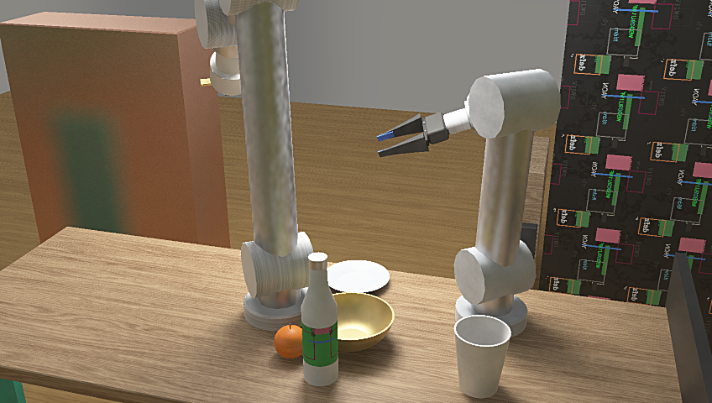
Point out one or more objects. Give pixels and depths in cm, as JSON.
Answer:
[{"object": "plate", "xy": [357, 276], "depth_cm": 158.7}, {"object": "bottle", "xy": [319, 326], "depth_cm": 120.4}, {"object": "cup", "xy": [480, 358], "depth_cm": 117.8}, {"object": "bowl", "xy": [361, 320], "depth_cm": 141.5}]

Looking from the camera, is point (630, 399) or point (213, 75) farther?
point (213, 75)

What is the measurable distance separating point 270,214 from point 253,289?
0.503 feet

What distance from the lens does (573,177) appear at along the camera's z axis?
2.434 meters

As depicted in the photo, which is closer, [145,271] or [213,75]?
[213,75]

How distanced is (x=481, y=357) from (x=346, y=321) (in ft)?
1.064

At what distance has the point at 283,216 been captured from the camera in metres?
1.349

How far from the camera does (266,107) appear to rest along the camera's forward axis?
1275mm

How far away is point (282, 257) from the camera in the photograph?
1372 millimetres

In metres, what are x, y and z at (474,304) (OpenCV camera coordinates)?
(0.224, 0.194, 1.399)

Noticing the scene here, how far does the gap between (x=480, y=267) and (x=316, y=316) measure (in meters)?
0.320

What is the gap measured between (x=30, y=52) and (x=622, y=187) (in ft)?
6.205

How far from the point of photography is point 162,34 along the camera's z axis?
2.074 meters

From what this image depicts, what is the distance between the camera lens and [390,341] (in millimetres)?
1373

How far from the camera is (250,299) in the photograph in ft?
4.739

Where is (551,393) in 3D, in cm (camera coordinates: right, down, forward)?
(32.5, 31.9, 123.2)

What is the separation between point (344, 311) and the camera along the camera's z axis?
1424mm

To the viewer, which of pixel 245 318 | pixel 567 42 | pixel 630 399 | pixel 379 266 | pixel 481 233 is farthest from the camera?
pixel 567 42
